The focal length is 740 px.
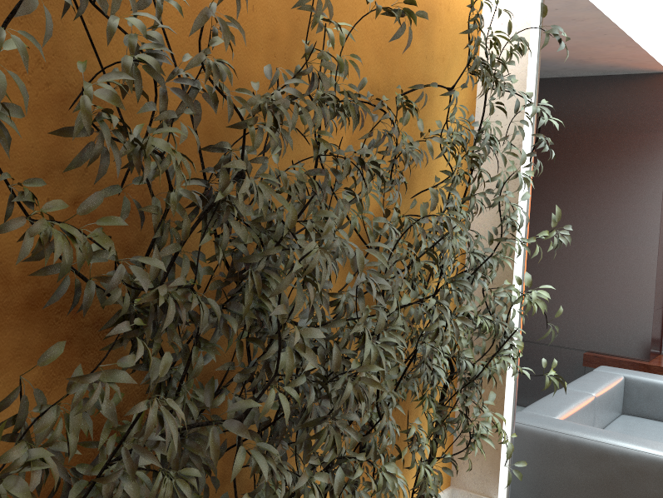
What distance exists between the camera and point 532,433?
3.96 meters

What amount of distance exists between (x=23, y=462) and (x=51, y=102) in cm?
87

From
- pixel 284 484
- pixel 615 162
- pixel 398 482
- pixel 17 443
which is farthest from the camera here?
pixel 615 162

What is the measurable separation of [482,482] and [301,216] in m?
2.14

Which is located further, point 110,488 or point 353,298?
point 353,298

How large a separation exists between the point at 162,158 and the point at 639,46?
4.51m

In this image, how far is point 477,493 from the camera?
12.0ft

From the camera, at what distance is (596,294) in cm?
642

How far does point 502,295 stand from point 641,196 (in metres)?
3.49

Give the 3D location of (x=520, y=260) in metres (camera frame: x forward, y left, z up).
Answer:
(3.58, -0.91, -0.05)

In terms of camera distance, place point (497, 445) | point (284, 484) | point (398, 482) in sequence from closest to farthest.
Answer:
point (284, 484) < point (398, 482) < point (497, 445)

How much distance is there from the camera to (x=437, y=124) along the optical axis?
298cm

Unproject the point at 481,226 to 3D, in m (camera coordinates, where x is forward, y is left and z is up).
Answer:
(3.61, -0.73, 0.11)

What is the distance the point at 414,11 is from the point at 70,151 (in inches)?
70.0

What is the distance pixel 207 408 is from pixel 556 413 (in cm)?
291

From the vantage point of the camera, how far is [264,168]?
1998 mm

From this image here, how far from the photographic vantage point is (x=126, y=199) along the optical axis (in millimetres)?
1716

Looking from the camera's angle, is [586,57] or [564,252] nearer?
[586,57]

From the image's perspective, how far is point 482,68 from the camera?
8.68 feet

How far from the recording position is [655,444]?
375 centimetres

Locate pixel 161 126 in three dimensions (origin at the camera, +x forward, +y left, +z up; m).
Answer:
(1.71, 0.40, 0.29)

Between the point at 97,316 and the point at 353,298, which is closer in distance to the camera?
the point at 97,316

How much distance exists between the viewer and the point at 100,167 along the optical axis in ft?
4.89
